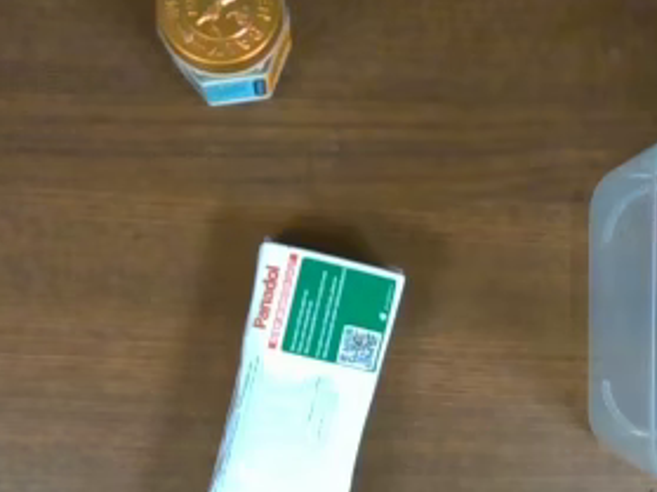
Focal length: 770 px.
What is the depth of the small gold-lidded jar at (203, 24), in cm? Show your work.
True span: about 4.1 cm
Opposite edges: (156, 24), (288, 24)
Span in pixels = 288 - 156 = 132 px
Distance = focal length * true span / span in pixels = 770 * 4.1 / 132 = 23.9 cm
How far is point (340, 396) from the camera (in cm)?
26.5
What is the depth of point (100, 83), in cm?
28.6
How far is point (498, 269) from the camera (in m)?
0.299
